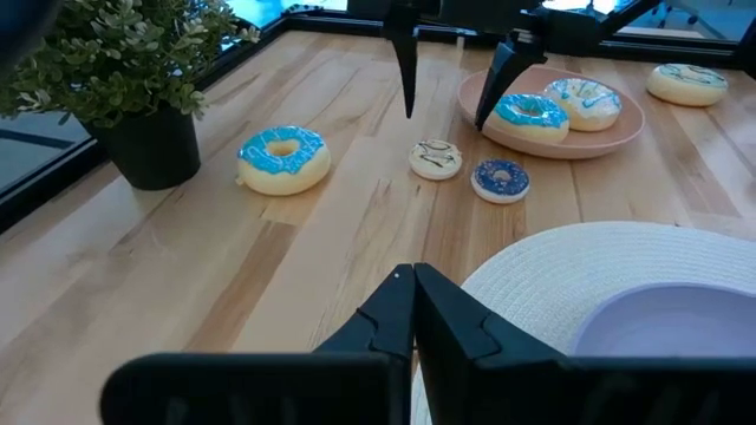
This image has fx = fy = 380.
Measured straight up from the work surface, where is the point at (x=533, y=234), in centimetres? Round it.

0

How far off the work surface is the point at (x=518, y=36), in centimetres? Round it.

12

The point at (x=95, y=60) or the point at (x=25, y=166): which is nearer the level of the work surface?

point at (x=25, y=166)

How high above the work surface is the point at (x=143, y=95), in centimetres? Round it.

10

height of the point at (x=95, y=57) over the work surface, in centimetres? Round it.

13

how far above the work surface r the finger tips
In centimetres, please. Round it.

12

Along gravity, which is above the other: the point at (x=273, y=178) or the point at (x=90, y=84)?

point at (x=90, y=84)

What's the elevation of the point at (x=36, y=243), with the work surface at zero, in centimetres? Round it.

0

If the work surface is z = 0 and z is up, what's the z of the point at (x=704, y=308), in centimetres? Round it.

2

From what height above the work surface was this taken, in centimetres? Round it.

21

